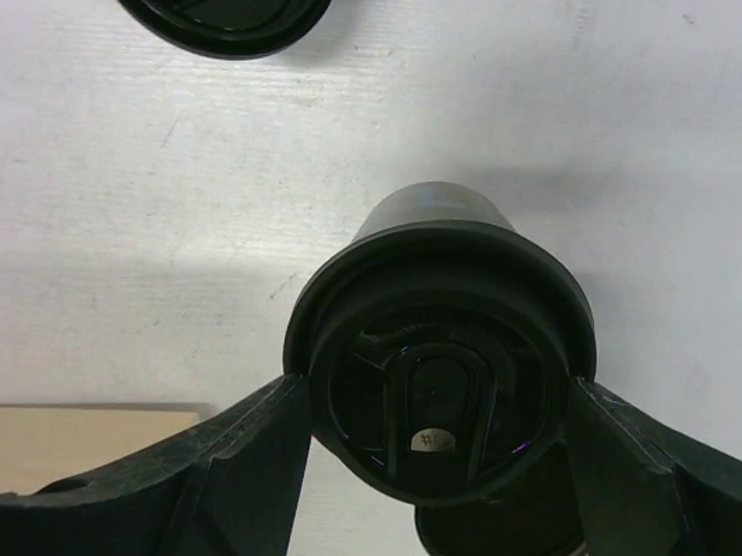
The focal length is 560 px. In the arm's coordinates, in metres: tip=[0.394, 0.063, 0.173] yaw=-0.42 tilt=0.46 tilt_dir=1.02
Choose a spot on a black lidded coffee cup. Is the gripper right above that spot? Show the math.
Black lidded coffee cup: pixel (439, 355)
Spot straight below the gripper: (428, 352)
Error right in the picture ≈ 0.002 m
Error up in the picture ≈ 0.002 m
Picture right, in the arm's axes = (cos(yaw), sin(yaw)) = (cos(-0.42), sin(-0.42)) = (0.913, -0.408)
Picture up, in the arm's axes = (-sin(yaw), cos(yaw)) = (0.408, 0.913)
Move = error right × picture right + error up × picture up = 0.002 × (0.913, -0.408) + 0.002 × (0.408, 0.913) = (0.003, 0.001) m
New position = tip + move = (0.394, 0.063) + (0.003, 0.001) = (0.397, 0.064) m
Length of the move = √(0.003² + 0.001²) = 0.003 m
Lined up (within 0.02 m)? 0.003 < 0.02, so yes
